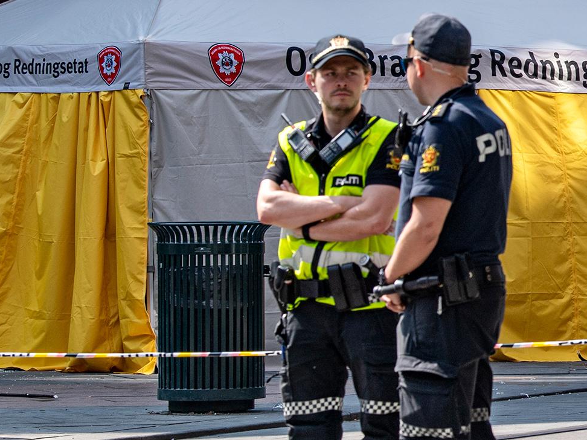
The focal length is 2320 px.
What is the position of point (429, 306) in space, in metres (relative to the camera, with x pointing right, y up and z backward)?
(0.46, -0.29, -7.87)

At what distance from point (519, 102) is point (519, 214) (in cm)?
112

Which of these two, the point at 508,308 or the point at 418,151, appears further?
the point at 508,308

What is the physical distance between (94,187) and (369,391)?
1294cm

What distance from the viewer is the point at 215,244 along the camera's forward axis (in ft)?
52.3

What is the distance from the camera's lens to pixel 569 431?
14295 millimetres

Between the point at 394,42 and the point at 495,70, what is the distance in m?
13.7

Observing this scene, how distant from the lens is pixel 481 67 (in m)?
22.5

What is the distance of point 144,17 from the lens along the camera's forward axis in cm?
2238

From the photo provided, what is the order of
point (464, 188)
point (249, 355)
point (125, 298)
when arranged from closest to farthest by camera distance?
point (464, 188)
point (249, 355)
point (125, 298)

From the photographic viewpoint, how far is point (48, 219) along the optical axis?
22.1m

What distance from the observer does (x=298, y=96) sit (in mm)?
22142

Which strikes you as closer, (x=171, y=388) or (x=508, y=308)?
(x=171, y=388)

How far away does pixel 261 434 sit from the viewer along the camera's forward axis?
47.9 feet

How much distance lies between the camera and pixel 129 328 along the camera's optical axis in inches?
833

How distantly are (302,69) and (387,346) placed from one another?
13254 mm

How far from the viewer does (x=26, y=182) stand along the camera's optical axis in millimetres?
22247

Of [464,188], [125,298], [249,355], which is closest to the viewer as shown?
[464,188]

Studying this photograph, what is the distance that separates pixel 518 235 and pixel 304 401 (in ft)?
45.8

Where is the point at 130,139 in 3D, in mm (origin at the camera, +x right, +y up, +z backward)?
(-1508, 747, -21380)

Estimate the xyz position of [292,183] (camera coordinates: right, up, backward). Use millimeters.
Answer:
(-4, 151, -9531)

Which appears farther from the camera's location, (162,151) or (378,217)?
(162,151)

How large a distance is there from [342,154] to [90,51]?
12.9 meters
